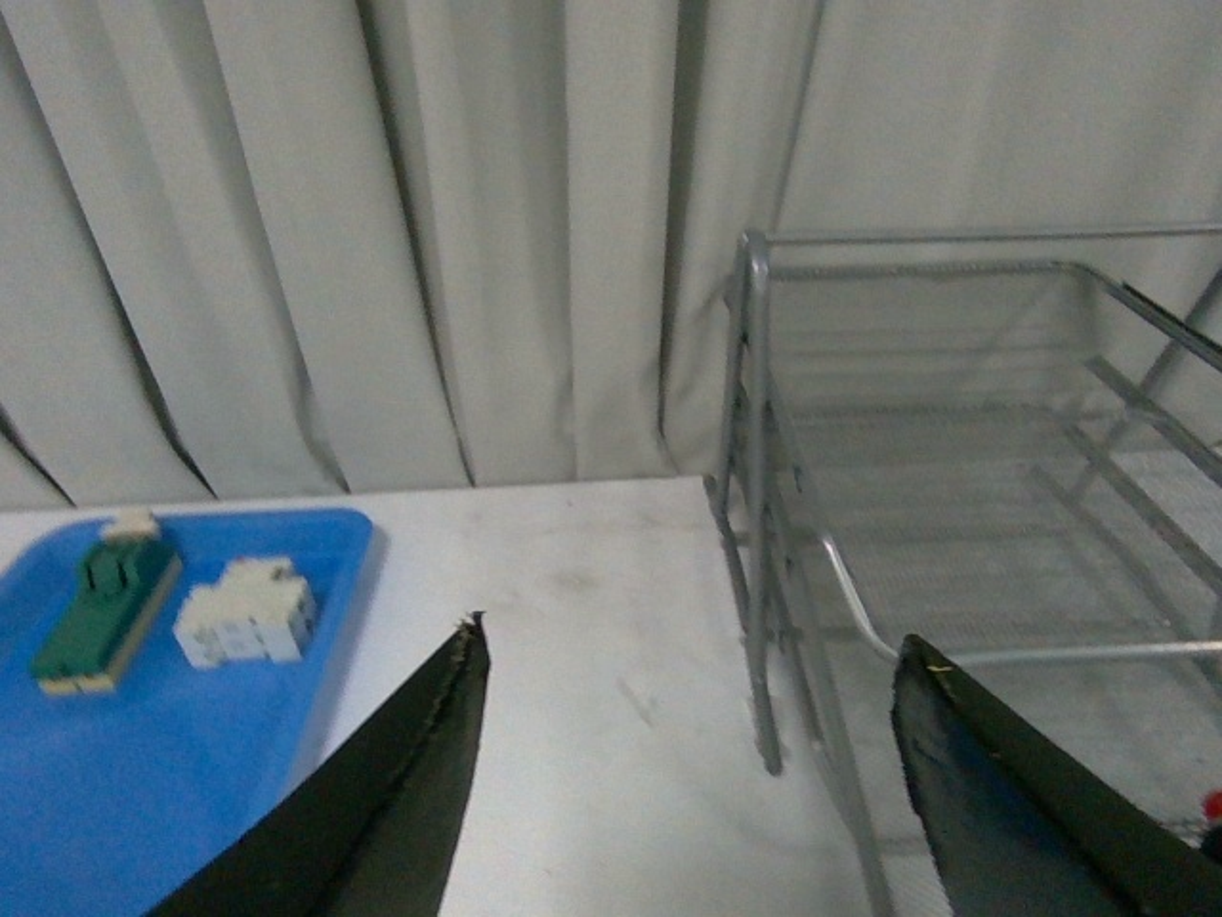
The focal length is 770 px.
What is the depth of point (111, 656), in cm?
49.7
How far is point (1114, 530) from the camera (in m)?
0.57
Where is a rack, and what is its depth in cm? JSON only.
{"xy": [957, 419], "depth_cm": 59.9}
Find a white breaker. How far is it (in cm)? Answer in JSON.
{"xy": [256, 616], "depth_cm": 49.6}
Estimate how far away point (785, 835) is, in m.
0.40
